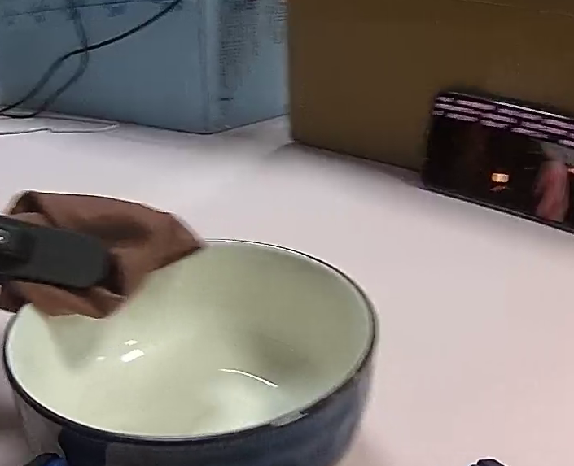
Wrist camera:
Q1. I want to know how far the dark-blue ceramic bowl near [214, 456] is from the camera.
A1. 12.4 centimetres

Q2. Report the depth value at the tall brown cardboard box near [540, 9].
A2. 39.8 centimetres

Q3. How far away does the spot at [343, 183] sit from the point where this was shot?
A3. 47.9 centimetres

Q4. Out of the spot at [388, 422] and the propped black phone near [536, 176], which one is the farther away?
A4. the propped black phone near [536, 176]

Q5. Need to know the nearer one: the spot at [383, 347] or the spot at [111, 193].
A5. the spot at [383, 347]

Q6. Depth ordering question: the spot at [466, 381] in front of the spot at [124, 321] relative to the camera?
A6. no

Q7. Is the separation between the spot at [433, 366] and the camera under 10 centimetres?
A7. no

